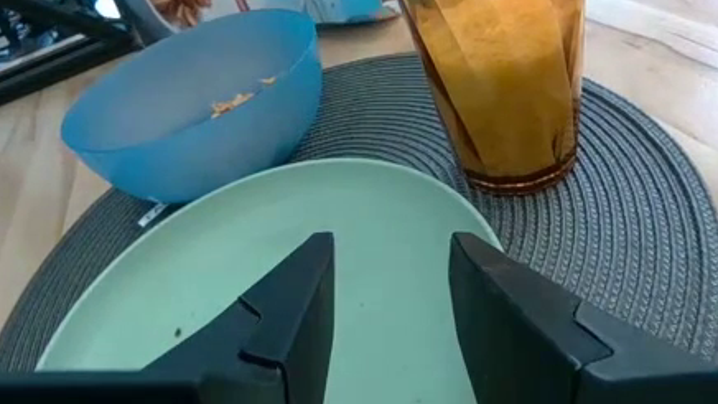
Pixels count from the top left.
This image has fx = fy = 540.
I'd like the distance from the camera to the spot at (201, 195). Use millimeters.
=> about 303 mm
200 mm: is the spot at (452, 155) farther than that from the camera? Return a boolean.
=> true
Measure the spot at (652, 241) to the spot at (201, 195), straight line. Use millimeters.
=> about 225 mm
Which would the camera see as farther away: the spot at (237, 98) or the spot at (684, 241)?
=> the spot at (237, 98)
Give me the range from the camera to the spot at (652, 241). Use millimeters.
=> about 222 mm
